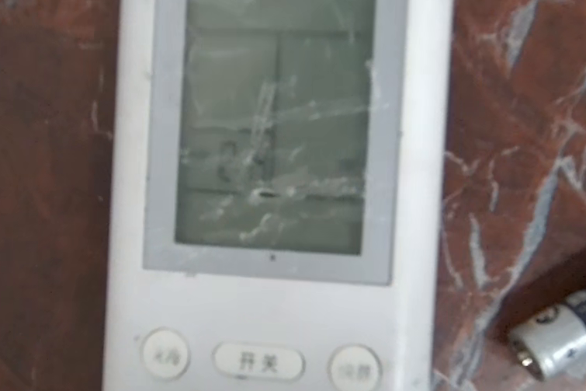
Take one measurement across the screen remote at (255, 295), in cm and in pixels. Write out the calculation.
Physical size ≈ 5.2 cm
Edges: (108, 288), (434, 304)
Apparent size = √((434 - 108)² + (304 - 288)²) = 326 px
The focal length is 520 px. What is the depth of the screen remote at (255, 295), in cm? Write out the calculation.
Depth = focal length × physical size / apparent size = 520 × 5.2 / 326 = 8.3 cm
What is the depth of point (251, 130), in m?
0.082
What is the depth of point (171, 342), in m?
0.083
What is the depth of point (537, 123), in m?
0.099
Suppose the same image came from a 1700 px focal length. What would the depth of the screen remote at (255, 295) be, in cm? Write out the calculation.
Depth = focal length × physical size / apparent size = 1700 × 5.2 / 326 = 27.1 cm
